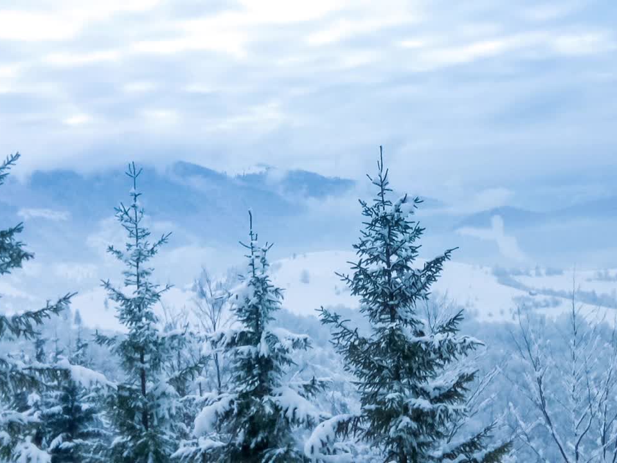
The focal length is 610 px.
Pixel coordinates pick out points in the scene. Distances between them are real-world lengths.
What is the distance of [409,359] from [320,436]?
2139mm

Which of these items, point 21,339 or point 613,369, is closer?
point 21,339

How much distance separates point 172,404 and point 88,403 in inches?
304

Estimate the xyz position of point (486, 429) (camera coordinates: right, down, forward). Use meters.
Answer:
(3.22, 3.58, 11.09)

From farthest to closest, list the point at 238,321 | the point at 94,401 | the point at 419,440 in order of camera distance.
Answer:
the point at 94,401 > the point at 238,321 > the point at 419,440

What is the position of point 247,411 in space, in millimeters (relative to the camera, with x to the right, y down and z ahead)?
(-1297, 3805, 12737)

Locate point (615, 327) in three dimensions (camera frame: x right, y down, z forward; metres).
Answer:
(8.26, 2.59, 16.59)

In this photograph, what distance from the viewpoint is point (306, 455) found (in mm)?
11255

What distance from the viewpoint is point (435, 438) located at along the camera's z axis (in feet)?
37.0

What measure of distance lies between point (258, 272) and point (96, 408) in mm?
11331

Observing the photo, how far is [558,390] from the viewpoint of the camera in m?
55.3

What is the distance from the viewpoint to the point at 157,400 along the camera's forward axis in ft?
49.9

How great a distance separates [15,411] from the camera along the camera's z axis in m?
12.0

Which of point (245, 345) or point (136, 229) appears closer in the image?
point (245, 345)

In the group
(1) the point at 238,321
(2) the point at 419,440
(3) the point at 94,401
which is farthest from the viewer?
(3) the point at 94,401

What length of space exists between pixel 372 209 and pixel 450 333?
2676 millimetres

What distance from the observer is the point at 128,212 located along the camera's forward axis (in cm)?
1554

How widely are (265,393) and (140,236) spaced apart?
5.41 m

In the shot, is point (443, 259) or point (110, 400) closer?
point (443, 259)

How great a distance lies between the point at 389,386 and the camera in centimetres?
1118

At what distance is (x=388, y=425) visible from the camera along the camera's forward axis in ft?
35.9

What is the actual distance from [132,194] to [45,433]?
33.7 feet

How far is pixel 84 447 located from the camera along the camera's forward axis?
1657 centimetres
